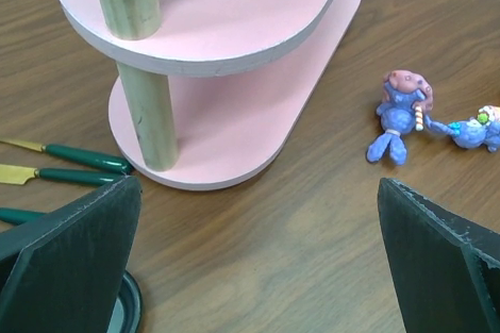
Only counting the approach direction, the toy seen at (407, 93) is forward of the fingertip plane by 22 cm.
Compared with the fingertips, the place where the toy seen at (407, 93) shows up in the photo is higher.
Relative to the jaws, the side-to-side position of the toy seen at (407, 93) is 14 cm right.
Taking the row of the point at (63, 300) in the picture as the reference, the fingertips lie above it.
